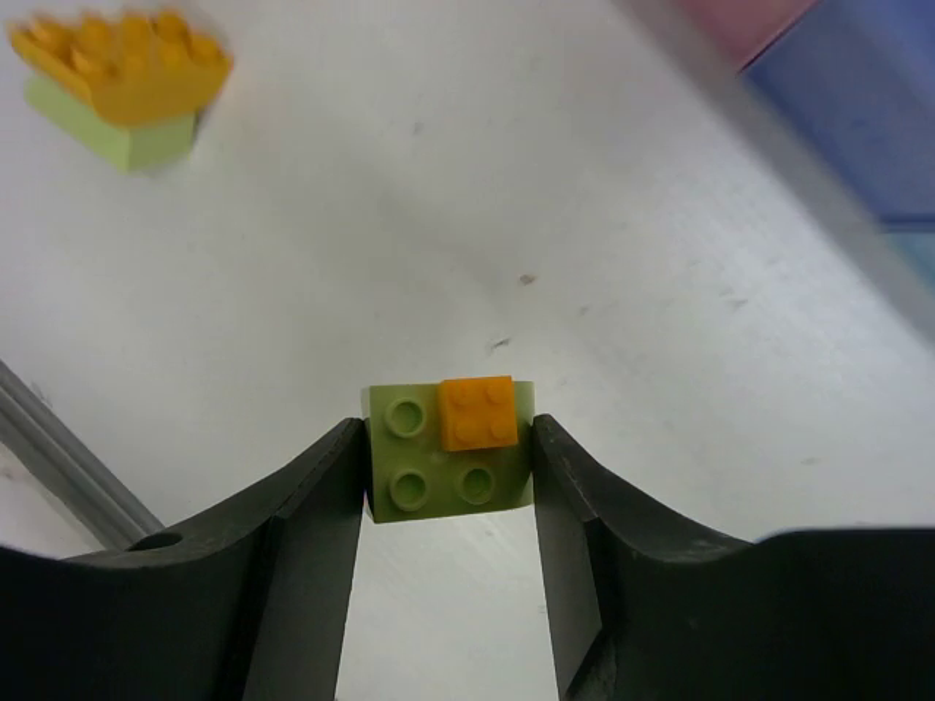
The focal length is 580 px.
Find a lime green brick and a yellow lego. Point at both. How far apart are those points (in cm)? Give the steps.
Lime green brick: at (143, 146), depth ≈ 20.9 cm
Yellow lego: at (475, 408), depth ≈ 13.4 cm
Offset in the image plane ≈ 15.0 cm
Depth offset = 20.9 - 13.4 = 7.5 cm
Straight-line distance = √(offset in the image plane² + depth offset²) = √(15.0² + 7.5²) = 16.8 cm
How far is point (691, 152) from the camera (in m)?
0.205
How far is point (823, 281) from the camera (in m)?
0.207
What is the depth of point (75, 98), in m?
0.183
